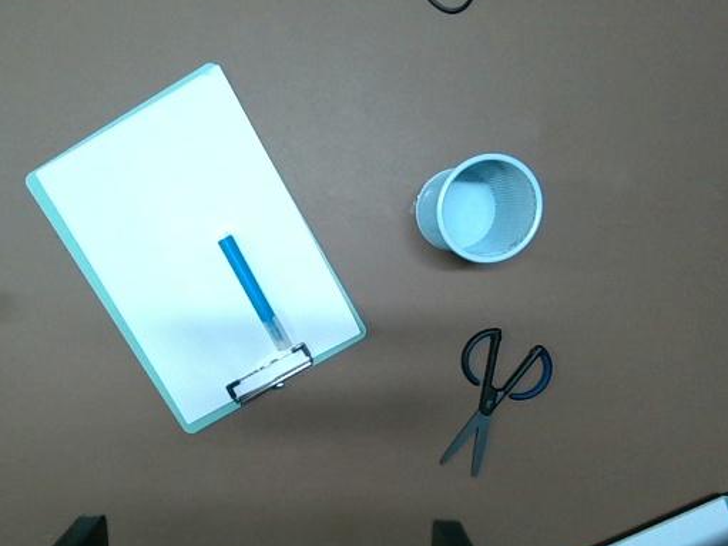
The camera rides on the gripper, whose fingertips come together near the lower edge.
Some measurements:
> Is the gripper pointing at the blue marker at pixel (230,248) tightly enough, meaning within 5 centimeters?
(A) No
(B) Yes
A
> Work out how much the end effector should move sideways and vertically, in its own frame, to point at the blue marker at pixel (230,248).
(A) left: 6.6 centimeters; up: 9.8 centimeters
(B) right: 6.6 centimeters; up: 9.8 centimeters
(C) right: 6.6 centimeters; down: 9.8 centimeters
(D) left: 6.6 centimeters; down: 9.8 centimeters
A
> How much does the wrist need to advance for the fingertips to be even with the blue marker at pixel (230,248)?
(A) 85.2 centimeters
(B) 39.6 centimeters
B
